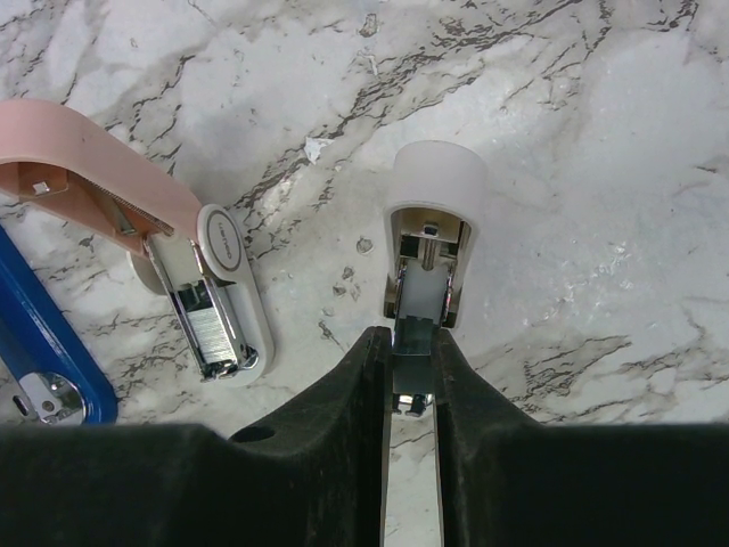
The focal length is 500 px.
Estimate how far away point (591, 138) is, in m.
0.165
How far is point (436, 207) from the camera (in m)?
0.102
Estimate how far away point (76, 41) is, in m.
0.166
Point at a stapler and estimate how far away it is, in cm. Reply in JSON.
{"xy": [72, 171], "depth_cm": 11.1}
